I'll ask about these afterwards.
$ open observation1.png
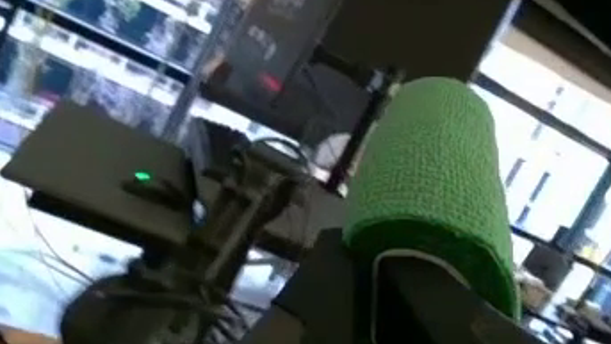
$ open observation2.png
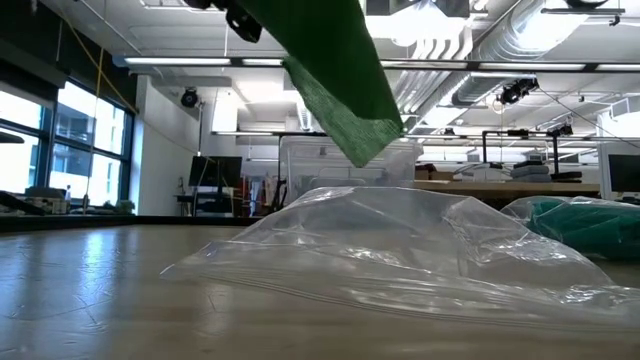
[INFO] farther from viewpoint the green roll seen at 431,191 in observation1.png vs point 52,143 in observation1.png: point 52,143 in observation1.png
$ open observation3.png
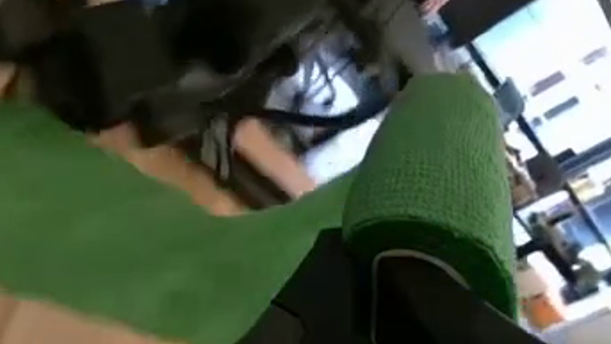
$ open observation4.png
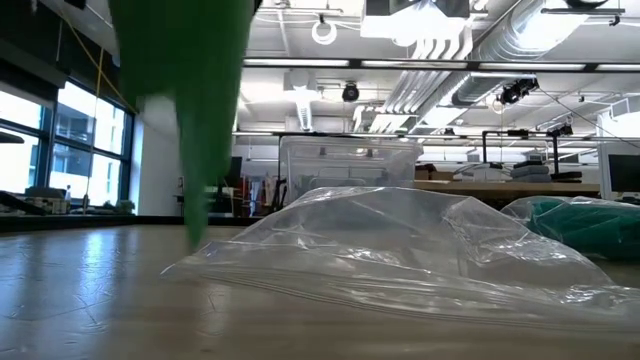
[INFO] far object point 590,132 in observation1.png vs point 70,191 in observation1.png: point 590,132 in observation1.png
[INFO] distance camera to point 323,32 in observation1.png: 109.7 cm
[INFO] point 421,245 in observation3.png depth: 9.6 cm
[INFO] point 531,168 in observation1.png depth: 381.3 cm
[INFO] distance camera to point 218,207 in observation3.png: 71.0 cm
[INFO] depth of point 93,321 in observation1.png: 35.6 cm
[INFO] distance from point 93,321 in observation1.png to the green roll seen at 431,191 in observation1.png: 31.1 cm
